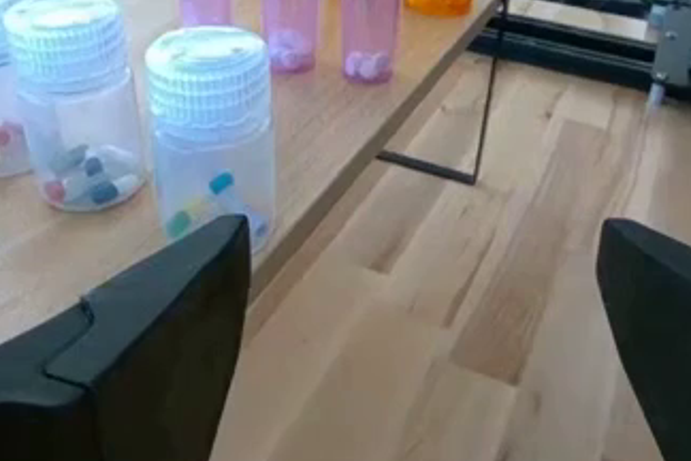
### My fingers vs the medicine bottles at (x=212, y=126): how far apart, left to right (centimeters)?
left: 5.4

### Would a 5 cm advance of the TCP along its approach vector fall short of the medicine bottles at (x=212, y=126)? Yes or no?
Yes.

